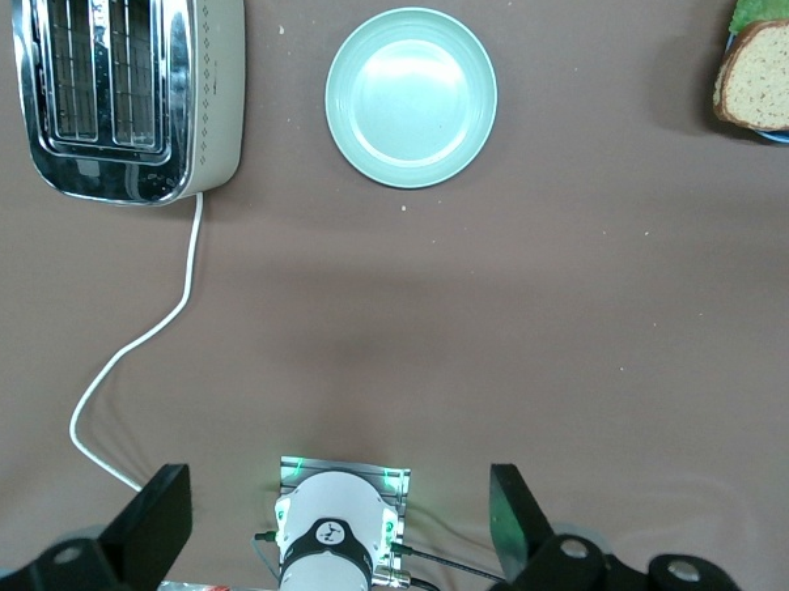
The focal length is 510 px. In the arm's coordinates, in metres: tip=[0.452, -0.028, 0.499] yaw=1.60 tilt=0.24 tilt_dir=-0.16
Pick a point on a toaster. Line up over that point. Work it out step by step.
Toaster: pixel (130, 49)
Where the gripper would land: (384, 204)
Gap right in the image ~ -0.222 m
Gap up in the image ~ 0.171 m
Image right, in the arm's axes = (cos(yaw), sin(yaw)) = (cos(1.60), sin(1.60)) = (-0.029, 1.000)
Image up, in the arm's axes = (-sin(yaw), cos(yaw)) = (-1.000, -0.029)
Move = gap right * image right + gap up * image up = -0.222 * (-0.029, 1.000) + 0.171 * (-1.000, -0.029) = (-0.165, -0.227) m
Target = tip + move = (0.452, -0.028) + (-0.165, -0.227) = (0.287, -0.255) m
Distance to move = sqrt((-0.165)**2 + (-0.227)**2) = 0.281 m
Lined up before the move (within 0.02 m)? 0.281 >= 0.02, so no
